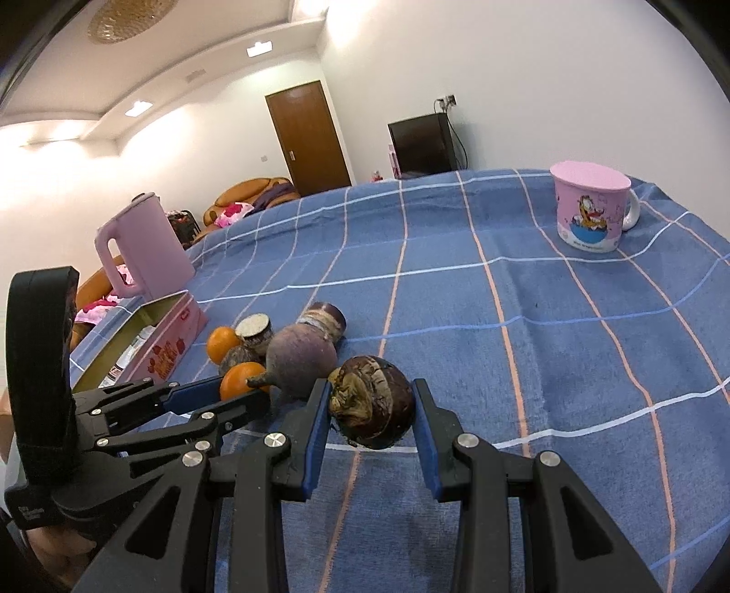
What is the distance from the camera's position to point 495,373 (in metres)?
0.155

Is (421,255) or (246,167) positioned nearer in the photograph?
(421,255)

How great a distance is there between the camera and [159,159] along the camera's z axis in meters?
2.943

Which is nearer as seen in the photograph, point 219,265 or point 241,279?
point 241,279

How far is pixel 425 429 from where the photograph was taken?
83mm

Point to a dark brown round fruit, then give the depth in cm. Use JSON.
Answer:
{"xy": [372, 402], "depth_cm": 10.0}

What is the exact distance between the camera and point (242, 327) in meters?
0.225

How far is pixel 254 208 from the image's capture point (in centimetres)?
317.7

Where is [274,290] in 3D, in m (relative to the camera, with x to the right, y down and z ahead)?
(-0.114, -0.028, 0.331)

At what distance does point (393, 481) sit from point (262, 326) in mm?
160

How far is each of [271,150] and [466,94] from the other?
11.230ft

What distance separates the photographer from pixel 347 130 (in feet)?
11.120

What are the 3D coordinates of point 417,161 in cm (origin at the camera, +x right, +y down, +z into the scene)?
(33.9, -103.8, 169.3)

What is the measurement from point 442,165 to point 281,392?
64.64 inches

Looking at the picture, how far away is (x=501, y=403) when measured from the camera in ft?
0.452

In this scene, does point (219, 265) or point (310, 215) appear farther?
point (219, 265)

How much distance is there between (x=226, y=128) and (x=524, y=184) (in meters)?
4.494

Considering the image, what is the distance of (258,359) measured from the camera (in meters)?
0.211
